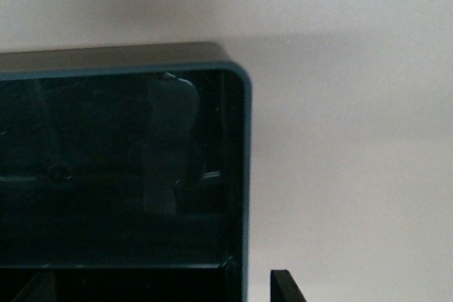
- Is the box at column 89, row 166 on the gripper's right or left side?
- Left.
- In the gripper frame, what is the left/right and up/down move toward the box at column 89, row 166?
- Left: 76 millimetres, then up: 20 millimetres.
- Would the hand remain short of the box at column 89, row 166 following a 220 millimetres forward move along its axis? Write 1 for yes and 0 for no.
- 0
